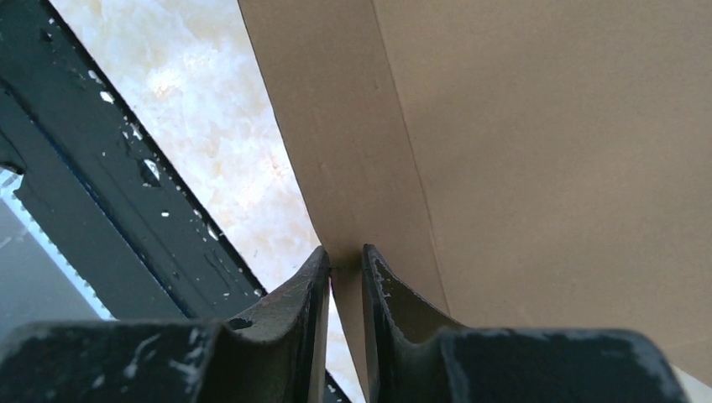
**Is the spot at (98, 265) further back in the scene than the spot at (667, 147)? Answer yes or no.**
Yes

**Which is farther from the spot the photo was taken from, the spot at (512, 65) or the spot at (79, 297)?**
The spot at (79, 297)

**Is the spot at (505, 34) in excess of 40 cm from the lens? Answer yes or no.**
No

